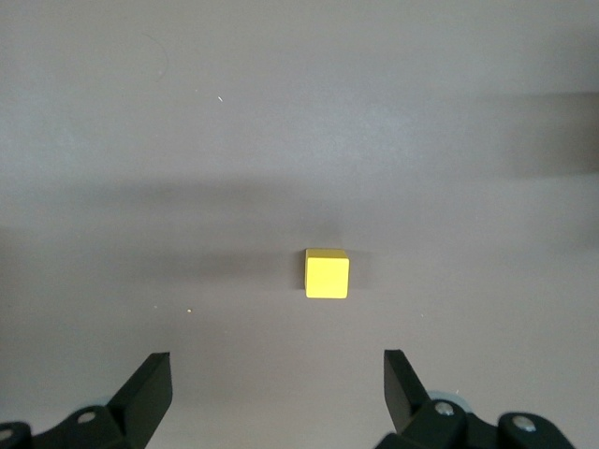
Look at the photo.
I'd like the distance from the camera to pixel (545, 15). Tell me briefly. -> About 16.7 inches.
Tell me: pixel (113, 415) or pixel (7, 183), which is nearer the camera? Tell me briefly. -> Pixel (113, 415) is nearer.
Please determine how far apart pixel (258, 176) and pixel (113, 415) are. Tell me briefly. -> Close to 14.3 inches.
